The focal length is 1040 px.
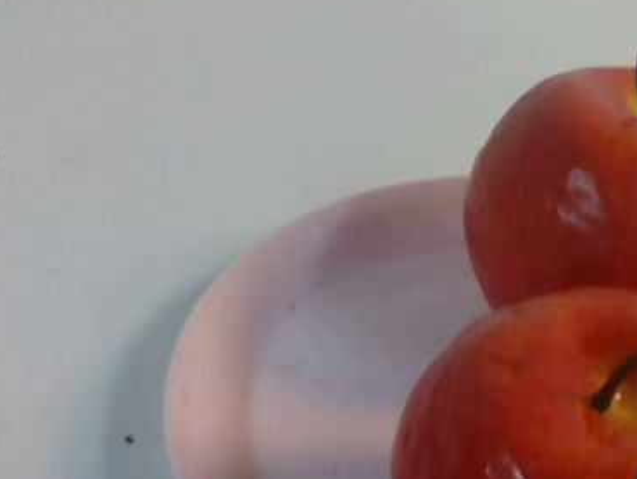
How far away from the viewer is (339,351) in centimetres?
29.7

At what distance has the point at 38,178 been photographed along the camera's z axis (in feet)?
1.192

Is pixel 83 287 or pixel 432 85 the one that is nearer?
pixel 83 287

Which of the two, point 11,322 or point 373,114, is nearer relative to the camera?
point 11,322

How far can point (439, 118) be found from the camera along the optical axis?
1.308ft

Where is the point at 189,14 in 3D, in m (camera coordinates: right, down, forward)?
(-0.055, -0.095, 0.459)

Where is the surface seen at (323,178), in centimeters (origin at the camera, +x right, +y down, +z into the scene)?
(0.2, -2.1, 36.7)

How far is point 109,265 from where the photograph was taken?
329 mm

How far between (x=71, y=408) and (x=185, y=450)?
42 mm

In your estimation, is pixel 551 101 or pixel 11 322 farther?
pixel 11 322

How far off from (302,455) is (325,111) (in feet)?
0.555

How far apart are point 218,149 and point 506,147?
0.142 metres

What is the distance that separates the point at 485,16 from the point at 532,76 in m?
0.052

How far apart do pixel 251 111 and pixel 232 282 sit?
0.395 ft

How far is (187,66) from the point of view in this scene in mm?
424

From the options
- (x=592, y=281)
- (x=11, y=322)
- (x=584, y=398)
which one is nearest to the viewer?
(x=584, y=398)

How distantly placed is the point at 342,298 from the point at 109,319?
0.070m

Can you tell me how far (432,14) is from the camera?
0.464 meters

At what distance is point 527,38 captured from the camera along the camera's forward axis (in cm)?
45.0

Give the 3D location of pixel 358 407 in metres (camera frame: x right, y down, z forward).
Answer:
(0.011, 0.045, 0.281)

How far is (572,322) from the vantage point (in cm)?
20.2

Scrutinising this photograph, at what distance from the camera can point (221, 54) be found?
0.432m

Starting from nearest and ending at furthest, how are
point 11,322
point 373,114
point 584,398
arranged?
point 584,398
point 11,322
point 373,114
